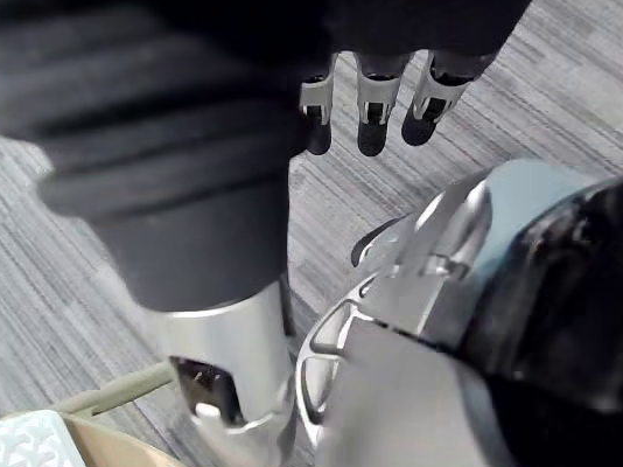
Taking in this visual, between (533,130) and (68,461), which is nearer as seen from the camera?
(68,461)

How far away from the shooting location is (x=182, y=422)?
25.39 inches

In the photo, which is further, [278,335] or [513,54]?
[513,54]

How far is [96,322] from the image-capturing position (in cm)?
71.3

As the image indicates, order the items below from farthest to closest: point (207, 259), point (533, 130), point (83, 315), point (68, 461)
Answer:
1. point (83, 315)
2. point (533, 130)
3. point (68, 461)
4. point (207, 259)

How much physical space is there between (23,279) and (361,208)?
739 millimetres

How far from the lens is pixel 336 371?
3.70 inches

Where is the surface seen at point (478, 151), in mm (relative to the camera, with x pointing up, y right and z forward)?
(132, 268, 566)

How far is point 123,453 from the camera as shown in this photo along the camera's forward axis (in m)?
0.217

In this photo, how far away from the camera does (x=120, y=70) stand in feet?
0.145

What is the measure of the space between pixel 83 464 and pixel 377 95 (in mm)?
253

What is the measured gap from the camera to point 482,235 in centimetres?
7.5

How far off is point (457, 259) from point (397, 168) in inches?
21.50

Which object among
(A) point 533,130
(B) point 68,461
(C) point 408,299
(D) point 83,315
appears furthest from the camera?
(D) point 83,315

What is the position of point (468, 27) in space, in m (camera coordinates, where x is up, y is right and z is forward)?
(0.043, 0.033, 0.074)

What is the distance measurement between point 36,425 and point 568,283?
260mm

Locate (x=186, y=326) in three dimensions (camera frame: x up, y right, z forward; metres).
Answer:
(-0.016, -0.021, 0.060)

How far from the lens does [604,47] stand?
0.533 m

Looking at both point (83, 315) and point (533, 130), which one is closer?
point (533, 130)

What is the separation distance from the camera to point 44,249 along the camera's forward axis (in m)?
0.764

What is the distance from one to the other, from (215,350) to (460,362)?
0.044 m

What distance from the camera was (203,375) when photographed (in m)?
0.064

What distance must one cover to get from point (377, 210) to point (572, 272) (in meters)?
0.545
